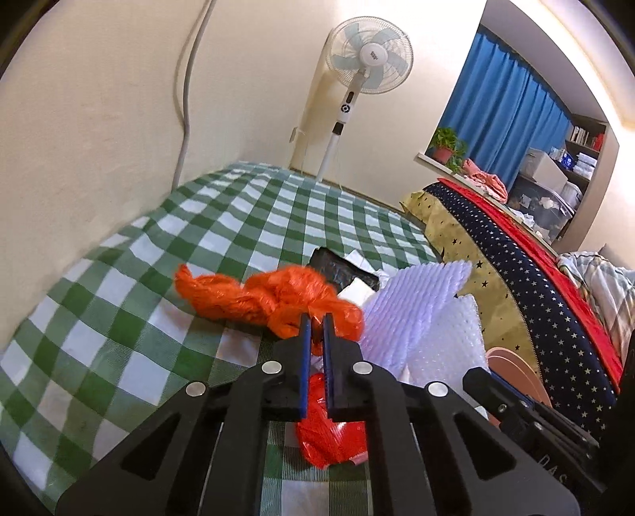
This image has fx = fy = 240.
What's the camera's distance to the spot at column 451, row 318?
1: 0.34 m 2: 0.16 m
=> 2
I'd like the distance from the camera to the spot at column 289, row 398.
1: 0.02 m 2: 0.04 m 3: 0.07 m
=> 3
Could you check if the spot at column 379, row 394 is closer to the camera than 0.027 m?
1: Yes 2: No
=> 2
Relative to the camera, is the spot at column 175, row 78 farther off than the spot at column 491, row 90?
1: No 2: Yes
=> 1
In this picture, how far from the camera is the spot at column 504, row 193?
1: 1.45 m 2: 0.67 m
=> 1
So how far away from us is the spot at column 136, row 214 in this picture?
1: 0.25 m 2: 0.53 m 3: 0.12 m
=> 1
